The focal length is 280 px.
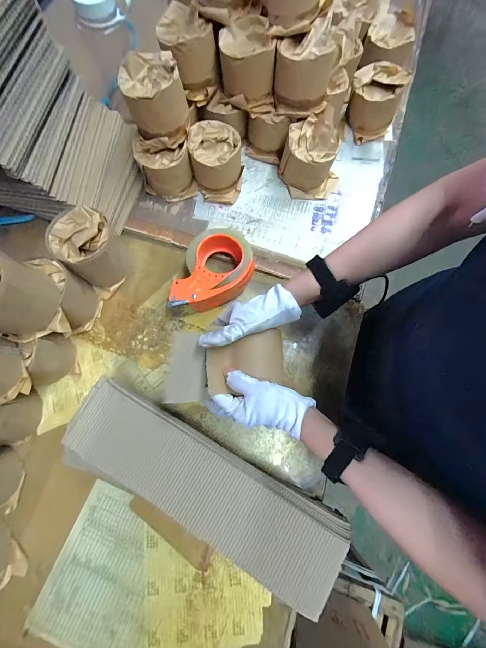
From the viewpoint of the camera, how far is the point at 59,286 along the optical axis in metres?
0.423

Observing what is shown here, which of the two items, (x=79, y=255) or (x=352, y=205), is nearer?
(x=79, y=255)

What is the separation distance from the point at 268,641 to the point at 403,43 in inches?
43.86

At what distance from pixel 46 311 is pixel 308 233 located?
1.513ft

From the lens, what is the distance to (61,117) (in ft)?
1.524

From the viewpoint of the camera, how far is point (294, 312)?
380 mm

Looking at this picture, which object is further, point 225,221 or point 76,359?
point 225,221

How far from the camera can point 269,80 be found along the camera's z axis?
48.6cm

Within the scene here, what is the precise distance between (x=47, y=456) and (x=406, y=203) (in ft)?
2.097

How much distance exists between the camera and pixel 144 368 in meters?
0.481

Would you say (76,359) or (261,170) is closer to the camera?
(76,359)

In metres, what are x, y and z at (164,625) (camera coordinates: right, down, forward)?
(-0.113, 0.433, 0.403)

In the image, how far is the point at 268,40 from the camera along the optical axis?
45.0 centimetres

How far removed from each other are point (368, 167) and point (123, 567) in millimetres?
851

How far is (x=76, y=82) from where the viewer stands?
0.475m

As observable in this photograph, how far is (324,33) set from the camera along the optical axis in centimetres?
43.6

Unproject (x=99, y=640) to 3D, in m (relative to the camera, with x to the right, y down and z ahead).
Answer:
(-0.203, 0.449, 0.399)

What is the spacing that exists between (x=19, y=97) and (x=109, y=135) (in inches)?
6.25

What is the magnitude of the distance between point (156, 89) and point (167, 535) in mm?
683

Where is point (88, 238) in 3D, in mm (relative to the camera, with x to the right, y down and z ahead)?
(-236, -131, 431)

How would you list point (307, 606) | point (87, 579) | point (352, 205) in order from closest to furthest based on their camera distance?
point (307, 606)
point (87, 579)
point (352, 205)

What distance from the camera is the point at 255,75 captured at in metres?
0.470

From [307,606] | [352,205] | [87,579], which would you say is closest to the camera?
[307,606]
